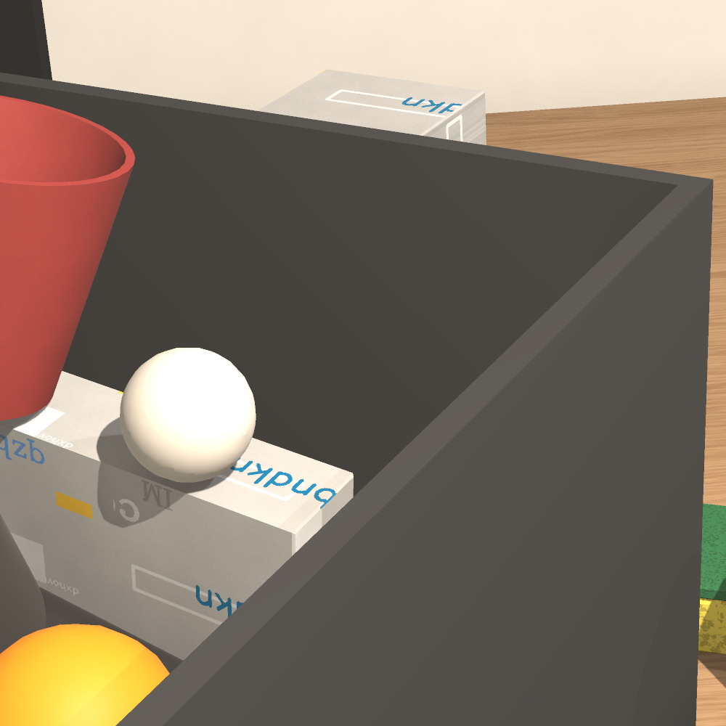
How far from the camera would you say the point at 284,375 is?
2.382ft

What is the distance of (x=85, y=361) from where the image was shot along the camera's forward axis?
0.78 m

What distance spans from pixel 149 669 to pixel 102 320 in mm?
245

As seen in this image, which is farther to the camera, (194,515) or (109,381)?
(109,381)

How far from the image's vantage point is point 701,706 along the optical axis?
2.375ft

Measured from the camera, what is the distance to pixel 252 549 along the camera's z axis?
0.60 meters

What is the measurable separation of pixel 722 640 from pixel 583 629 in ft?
0.59

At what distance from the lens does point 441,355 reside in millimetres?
684

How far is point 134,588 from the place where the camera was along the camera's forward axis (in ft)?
2.10

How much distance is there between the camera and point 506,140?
4.121ft

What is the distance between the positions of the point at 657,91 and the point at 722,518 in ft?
1.90

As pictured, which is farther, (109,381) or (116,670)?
(109,381)

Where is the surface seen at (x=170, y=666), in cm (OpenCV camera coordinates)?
(-6.2, 9.7, 61.4)

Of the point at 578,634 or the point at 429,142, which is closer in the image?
the point at 578,634

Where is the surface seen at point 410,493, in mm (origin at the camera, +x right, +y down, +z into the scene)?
(11, 31, 458)

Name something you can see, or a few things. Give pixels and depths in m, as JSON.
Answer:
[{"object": "ball", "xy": [187, 414], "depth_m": 0.585}]

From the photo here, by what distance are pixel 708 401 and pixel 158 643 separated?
378mm

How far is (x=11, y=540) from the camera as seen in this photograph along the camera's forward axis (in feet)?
1.97
